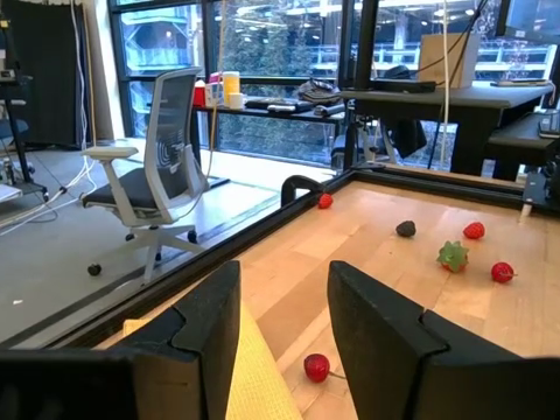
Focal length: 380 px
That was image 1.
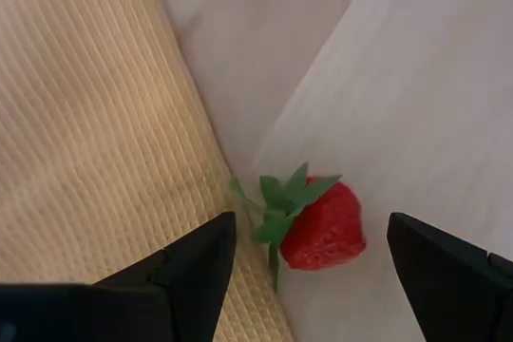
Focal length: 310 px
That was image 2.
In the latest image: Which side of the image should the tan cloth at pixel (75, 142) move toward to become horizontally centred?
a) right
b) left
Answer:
a) right
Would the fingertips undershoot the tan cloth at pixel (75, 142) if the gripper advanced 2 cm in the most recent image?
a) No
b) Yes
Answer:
a) No
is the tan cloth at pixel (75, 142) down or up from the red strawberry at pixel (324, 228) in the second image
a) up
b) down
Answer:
a) up
